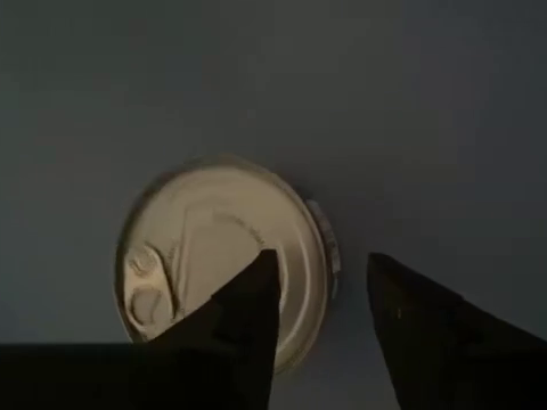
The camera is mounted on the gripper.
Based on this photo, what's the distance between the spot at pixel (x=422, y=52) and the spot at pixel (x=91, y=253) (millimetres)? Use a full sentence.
Going straight from the spot at pixel (x=422, y=52) to the spot at pixel (x=91, y=253) covers 188mm.

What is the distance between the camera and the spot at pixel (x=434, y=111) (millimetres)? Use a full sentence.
The image puts the spot at pixel (x=434, y=111) at a depth of 146mm.

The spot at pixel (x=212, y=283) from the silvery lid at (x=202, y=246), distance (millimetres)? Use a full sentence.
The 3D distance between the spot at pixel (x=212, y=283) and the silvery lid at (x=202, y=246) comes to 14mm.

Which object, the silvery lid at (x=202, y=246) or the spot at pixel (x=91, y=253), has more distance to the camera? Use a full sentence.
Depth comparison of the silvery lid at (x=202, y=246) and the spot at pixel (x=91, y=253): the farther is the spot at pixel (x=91, y=253).

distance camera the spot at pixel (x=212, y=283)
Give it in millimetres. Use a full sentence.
As far as I can tell, the spot at pixel (x=212, y=283) is 138mm from the camera.

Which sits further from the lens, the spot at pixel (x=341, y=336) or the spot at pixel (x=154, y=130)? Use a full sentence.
Between the spot at pixel (x=154, y=130) and the spot at pixel (x=341, y=336), the greater distance from the camera belongs to the spot at pixel (x=154, y=130).

